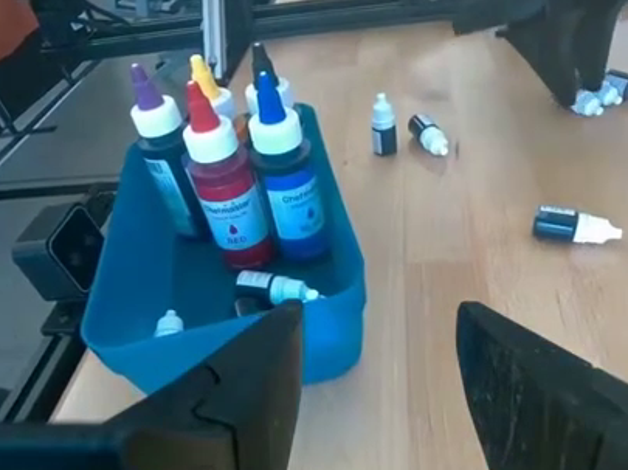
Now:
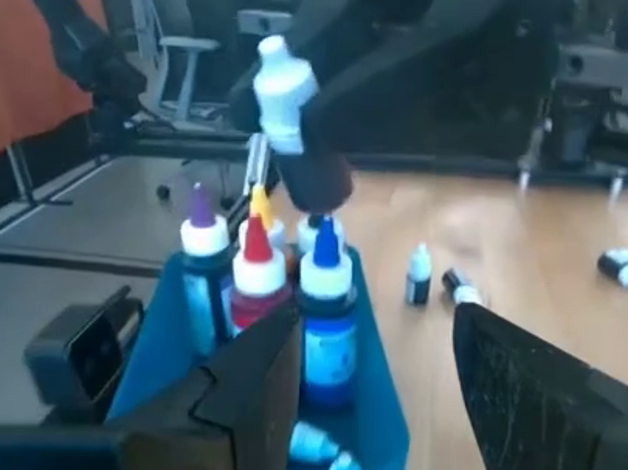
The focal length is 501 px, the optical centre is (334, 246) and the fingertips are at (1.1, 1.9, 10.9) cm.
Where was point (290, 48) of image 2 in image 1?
out of view
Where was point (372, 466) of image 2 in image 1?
[337, 290]
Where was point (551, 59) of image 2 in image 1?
out of view
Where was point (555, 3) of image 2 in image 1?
out of view
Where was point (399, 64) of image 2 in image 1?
out of view
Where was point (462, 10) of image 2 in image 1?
out of view
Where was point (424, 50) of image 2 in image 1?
out of view
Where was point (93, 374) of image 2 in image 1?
[81, 266]
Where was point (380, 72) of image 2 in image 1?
out of view
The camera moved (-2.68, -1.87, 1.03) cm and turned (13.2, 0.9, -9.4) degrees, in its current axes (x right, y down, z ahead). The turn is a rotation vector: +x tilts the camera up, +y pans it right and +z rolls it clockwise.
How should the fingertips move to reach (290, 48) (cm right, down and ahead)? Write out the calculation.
In image 1: out of view, so can't triangulate
Estimated depth ≈ 13.2 cm
Right of the camera = (x - centre x) · depth / focal length = (290 - 334) · 13.2 / 501 = -1.2 cm
Down from the camera = (y - centre y) · depth / focal length = (48 - 246) · 13.2 / 501 = -5.2 cm
Offset = (right, down, depth) - fingertips = (-1.2, -5.2, 13.2) - (1.1, 1.9, 10.9) = (-2.3, -7.1, 2.3) cm
Between the fingers? no
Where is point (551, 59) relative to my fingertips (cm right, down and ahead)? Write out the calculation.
In image 1: out of view, so can't triangulate
Estimated depth ≈ 14.7 cm
Right of the camera = (x - centre x) · depth / focal length = (551 - 334) · 14.7 / 501 = 6.4 cm
Down from the camera = (y - centre y) · depth / focal length = (59 - 246) · 14.7 / 501 = -5.5 cm
Offset = (right, down, depth) - fingertips = (6.4, -5.5, 14.7) - (1.1, 1.9, 10.9) = (5.3, -7.4, 3.8) cm
Between the fingers? no
